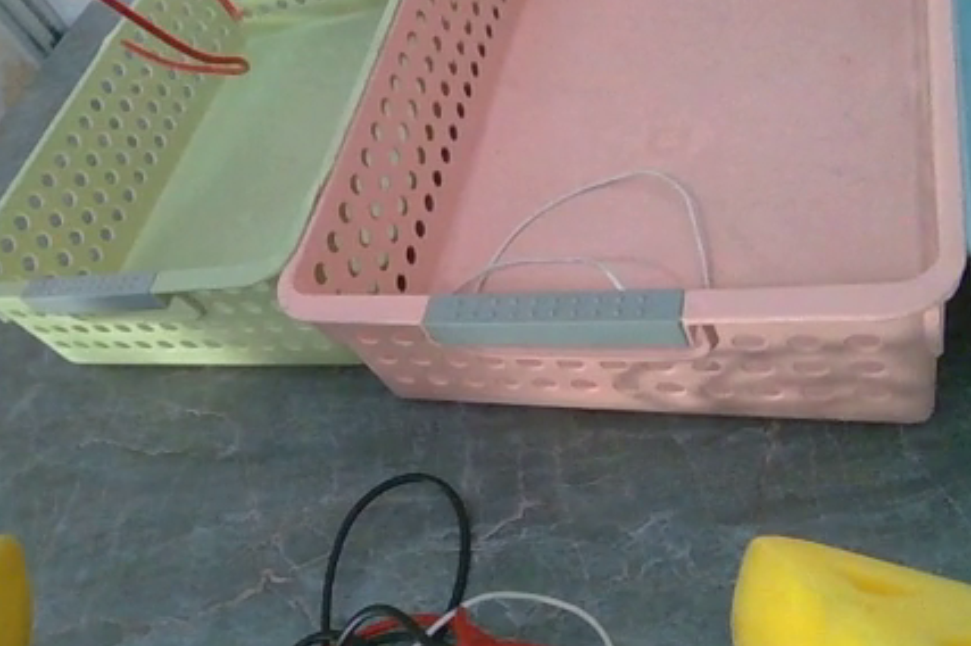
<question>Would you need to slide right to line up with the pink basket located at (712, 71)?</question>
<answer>yes</answer>
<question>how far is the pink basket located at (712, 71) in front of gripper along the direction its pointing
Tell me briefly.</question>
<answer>32.8 cm from the fingertips.</answer>
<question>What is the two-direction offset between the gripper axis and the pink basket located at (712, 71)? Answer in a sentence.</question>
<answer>Move the gripper 15.1 cm right and 3.3 cm down.</answer>
